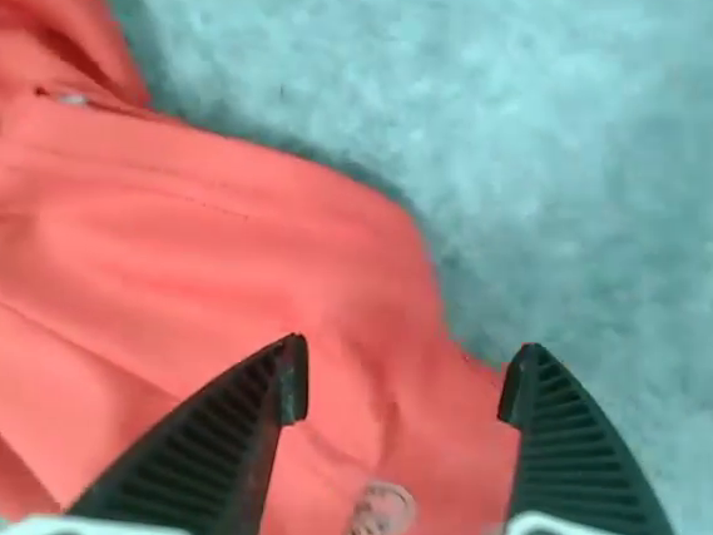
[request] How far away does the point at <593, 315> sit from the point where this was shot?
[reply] Maybe 17.3 cm.
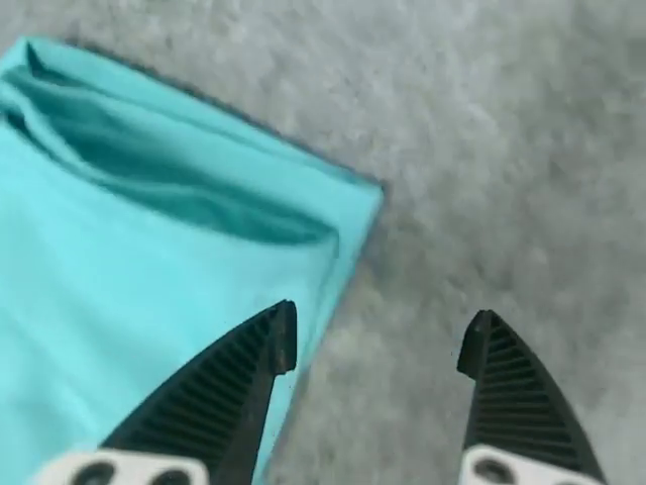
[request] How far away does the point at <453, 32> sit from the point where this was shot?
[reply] Maybe 13.7 cm.
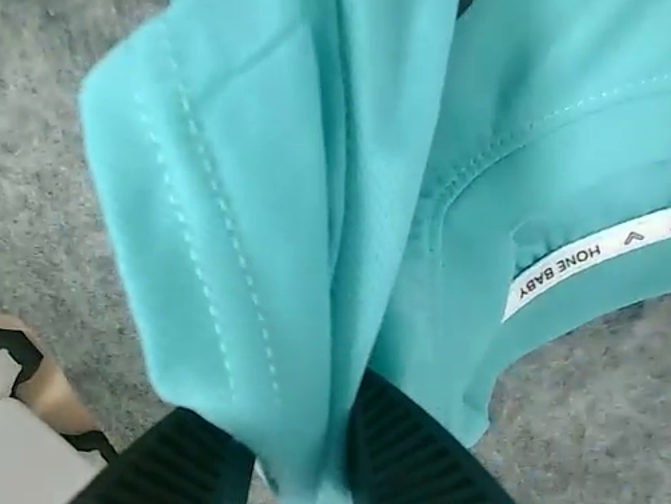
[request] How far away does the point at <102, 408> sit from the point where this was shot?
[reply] Maybe 23.3 cm.
